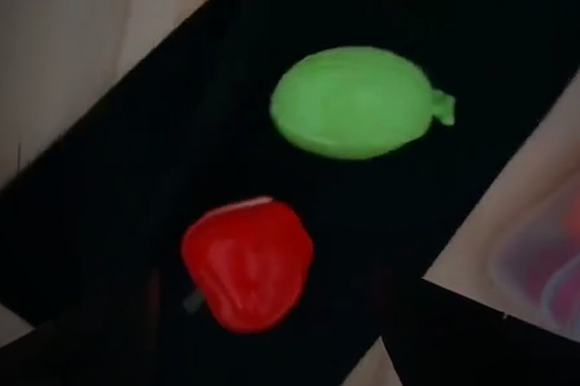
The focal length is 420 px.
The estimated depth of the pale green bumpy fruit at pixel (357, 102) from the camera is 16.0 centimetres.
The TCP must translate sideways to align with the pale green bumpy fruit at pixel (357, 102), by 3.8 centimetres to the right.
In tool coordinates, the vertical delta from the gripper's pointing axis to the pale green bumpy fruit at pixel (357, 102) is 4.0 centimetres up.
